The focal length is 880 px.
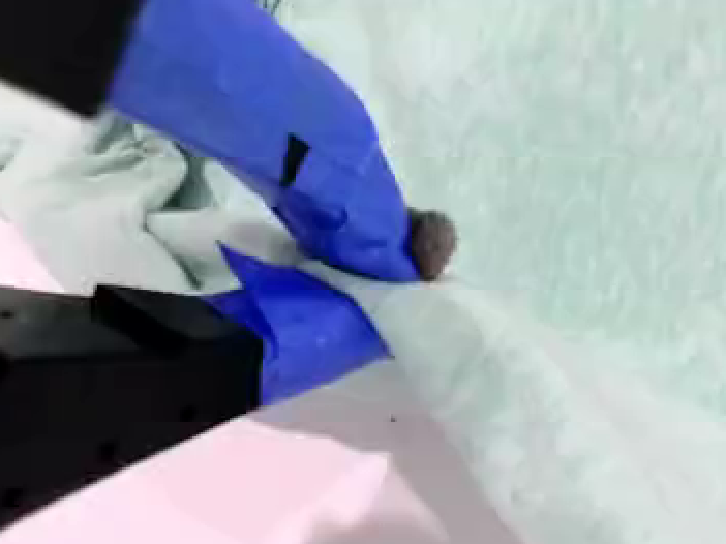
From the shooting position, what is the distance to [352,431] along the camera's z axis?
0.151 m

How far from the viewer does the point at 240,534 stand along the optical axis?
160 mm

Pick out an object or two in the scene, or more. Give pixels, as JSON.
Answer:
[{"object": "tshirt", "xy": [714, 170]}]

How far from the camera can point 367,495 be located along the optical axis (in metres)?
0.145

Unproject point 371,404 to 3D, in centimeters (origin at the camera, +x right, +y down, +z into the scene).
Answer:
(0.1, 2.5, 15.0)

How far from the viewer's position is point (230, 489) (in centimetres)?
16.4

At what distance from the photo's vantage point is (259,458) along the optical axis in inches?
6.40

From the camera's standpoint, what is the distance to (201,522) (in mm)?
166

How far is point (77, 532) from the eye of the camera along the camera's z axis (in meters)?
0.186

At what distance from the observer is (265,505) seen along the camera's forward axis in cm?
15.8
